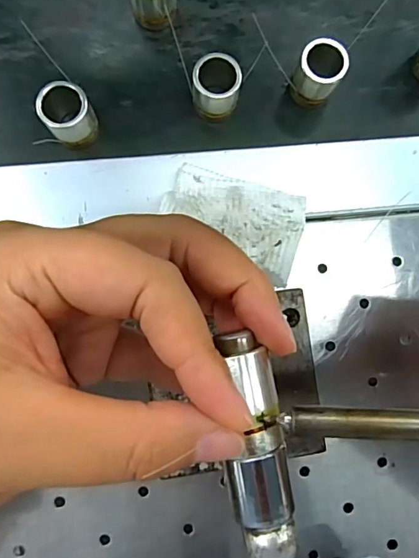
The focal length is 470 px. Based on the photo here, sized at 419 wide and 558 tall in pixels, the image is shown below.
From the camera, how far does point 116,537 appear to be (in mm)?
236

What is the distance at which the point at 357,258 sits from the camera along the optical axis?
0.771 metres

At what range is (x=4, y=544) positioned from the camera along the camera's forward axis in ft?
0.772

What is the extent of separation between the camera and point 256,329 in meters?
0.145

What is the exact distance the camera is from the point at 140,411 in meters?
0.126

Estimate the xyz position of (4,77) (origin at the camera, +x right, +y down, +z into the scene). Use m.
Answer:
(-0.110, -0.108, 0.247)

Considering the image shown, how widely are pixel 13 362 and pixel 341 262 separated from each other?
711 mm

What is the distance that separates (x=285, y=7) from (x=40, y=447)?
0.247 metres

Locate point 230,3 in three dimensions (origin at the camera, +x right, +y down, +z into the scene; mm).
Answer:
(12, -152, 249)

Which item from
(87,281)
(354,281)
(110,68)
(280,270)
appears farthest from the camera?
(354,281)

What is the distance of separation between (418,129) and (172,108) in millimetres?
136

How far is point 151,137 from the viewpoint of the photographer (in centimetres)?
24.6

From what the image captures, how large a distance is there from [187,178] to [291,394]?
0.115m

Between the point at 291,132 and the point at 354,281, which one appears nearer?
the point at 291,132

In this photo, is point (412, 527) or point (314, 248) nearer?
point (412, 527)

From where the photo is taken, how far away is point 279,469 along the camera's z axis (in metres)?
0.145

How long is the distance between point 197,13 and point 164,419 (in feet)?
0.720

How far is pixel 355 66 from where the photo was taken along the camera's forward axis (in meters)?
0.253

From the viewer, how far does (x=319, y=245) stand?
2.567 ft

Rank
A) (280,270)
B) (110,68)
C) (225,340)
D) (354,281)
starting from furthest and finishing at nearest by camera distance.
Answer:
(354,281) > (110,68) > (280,270) > (225,340)

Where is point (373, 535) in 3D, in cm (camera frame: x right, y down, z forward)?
(8.3, 12.8, 24.2)

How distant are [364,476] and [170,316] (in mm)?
180

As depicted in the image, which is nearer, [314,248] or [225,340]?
[225,340]
